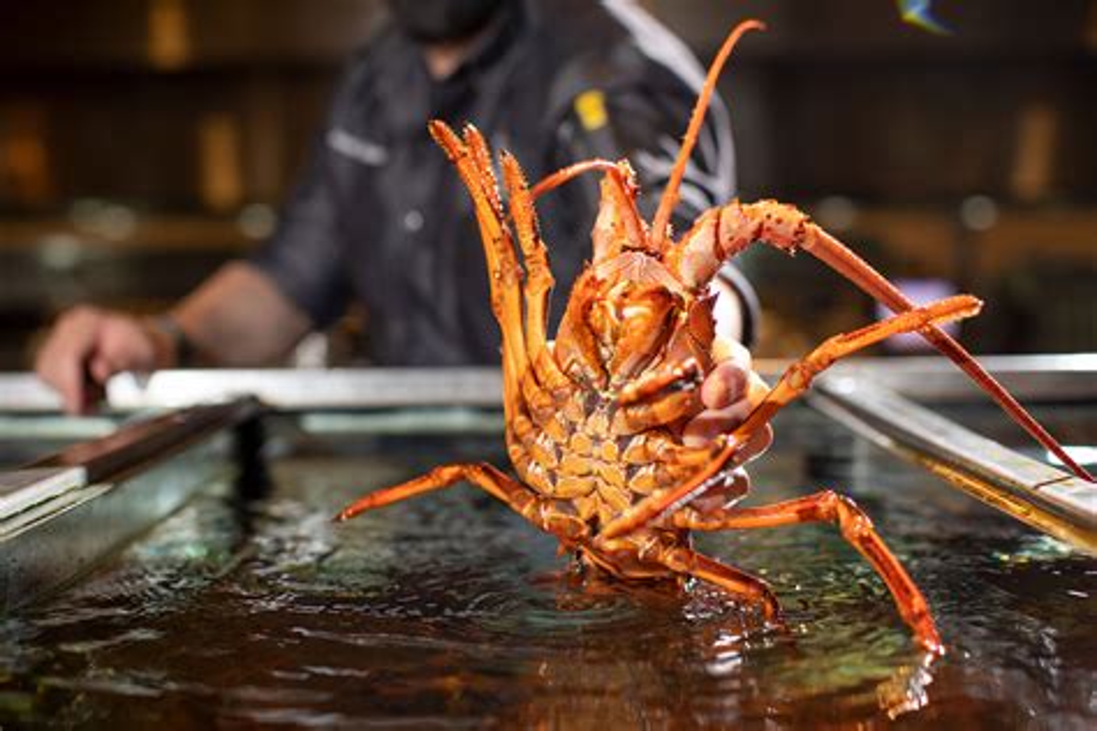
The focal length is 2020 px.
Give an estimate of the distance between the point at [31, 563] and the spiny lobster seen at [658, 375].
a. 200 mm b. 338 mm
b
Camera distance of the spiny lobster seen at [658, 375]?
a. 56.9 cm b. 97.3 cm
b
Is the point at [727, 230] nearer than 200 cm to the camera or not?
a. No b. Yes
b
